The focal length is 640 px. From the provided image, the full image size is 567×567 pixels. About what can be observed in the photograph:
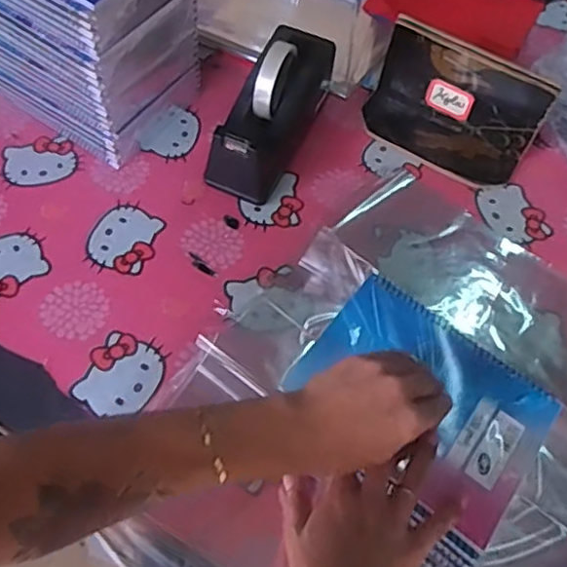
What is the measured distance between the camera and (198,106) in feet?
2.598

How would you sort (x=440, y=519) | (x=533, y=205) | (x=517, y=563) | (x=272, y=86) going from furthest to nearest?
1. (x=533, y=205)
2. (x=272, y=86)
3. (x=517, y=563)
4. (x=440, y=519)

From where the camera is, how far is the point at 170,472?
0.435m

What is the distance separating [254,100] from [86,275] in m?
0.259

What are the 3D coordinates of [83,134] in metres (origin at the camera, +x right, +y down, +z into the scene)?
(-0.234, -0.174, 0.731)

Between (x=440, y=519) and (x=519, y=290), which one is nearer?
(x=440, y=519)

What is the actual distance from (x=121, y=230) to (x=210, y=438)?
31.8 cm

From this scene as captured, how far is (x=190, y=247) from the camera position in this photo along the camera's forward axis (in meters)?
0.697

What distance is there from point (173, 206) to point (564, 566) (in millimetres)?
503

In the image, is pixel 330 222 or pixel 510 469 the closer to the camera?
pixel 510 469

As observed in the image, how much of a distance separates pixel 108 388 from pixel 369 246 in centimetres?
30.6

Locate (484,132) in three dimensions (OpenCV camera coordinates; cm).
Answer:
(24.6, -18.6, 77.3)

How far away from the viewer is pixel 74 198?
716 mm

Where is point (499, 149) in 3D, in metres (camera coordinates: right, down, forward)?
(0.264, -0.165, 0.775)

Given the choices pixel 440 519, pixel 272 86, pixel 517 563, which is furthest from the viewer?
pixel 272 86

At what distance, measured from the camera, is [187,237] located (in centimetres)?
70.3

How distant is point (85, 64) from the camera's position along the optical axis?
0.603 meters

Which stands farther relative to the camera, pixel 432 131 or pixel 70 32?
pixel 432 131

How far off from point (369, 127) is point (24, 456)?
0.563 m

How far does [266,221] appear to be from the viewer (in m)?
0.718

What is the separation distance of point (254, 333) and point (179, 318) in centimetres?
7.7

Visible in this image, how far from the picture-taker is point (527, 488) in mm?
611

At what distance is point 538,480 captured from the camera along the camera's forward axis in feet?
2.025
